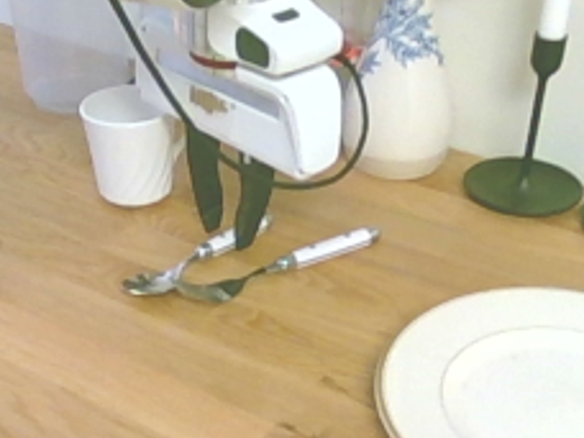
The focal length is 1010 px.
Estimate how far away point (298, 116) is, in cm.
69.0
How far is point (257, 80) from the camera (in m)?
0.697
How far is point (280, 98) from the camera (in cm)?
69.9
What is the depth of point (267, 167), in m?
0.775
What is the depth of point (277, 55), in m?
0.667
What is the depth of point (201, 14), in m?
0.690
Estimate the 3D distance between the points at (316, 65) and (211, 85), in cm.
9.3
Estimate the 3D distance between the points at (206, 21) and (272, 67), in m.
0.061
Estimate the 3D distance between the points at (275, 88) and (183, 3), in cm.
10.5
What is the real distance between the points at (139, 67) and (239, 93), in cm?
11.9
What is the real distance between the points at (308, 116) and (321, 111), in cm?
1.2
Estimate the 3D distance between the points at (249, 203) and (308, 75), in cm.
13.0
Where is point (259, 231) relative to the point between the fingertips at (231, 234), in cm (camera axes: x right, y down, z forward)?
2.4, 0.1, -2.4
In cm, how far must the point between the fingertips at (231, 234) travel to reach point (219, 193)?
3.6
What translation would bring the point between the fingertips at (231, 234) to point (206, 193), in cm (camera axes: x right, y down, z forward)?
-2.1, -3.2, -1.4
